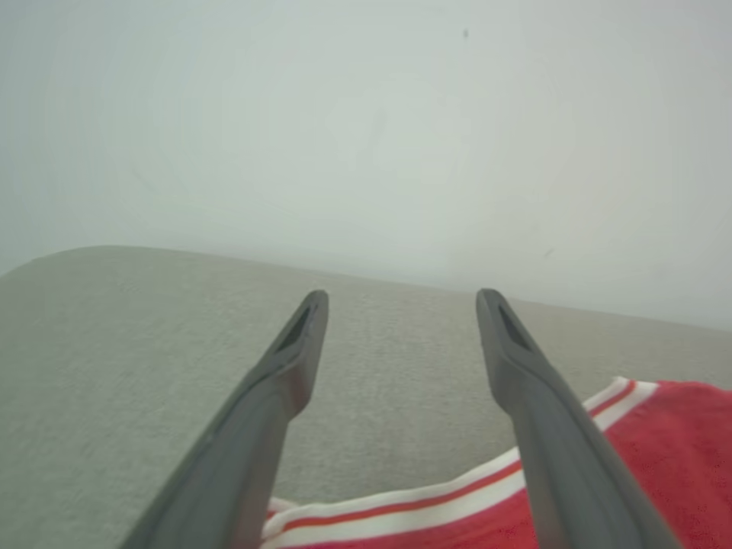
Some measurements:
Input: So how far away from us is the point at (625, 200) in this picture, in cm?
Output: 46.5cm
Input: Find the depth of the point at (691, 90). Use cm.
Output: 39.3cm
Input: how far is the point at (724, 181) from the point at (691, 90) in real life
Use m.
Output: 0.135m
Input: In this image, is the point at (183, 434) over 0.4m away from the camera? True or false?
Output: false
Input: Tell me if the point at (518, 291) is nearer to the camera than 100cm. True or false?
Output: true
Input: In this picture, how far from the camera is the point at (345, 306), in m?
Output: 0.346m
